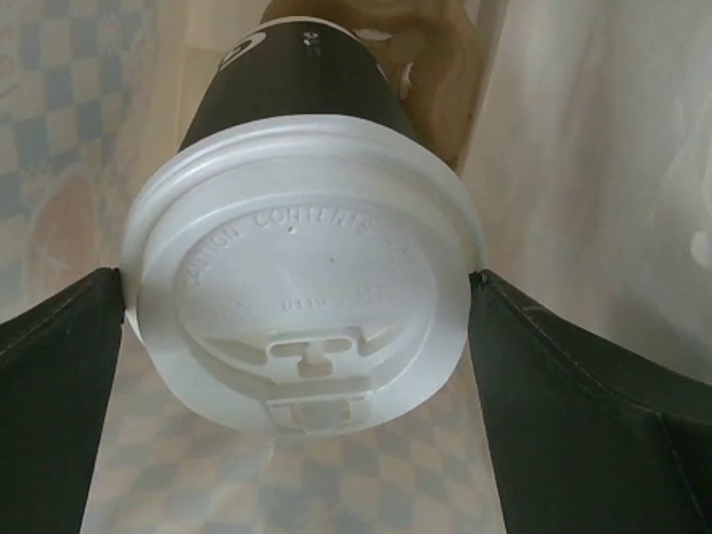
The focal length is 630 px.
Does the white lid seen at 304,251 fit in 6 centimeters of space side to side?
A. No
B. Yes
A.
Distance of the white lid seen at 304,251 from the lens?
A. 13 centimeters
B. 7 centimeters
A.
